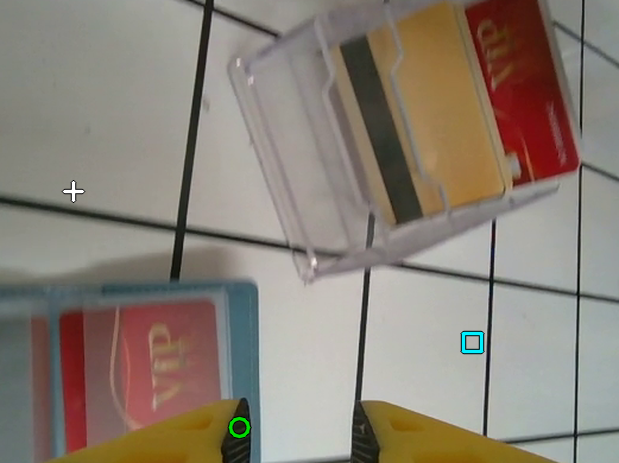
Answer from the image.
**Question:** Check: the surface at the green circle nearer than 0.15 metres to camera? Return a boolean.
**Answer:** True

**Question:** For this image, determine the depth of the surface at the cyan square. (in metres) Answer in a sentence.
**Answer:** The surface at the cyan square has a depth from the camera of 0.283 metres.

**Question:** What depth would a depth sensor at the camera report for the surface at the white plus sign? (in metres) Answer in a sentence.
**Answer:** The camera sees the surface at the white plus sign at a depth of 0.173 metres.

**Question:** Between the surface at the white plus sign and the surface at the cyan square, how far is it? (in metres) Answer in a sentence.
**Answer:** distance from the surface at the cyan square to the surface at the white plus sign is roughly 0.231 metres

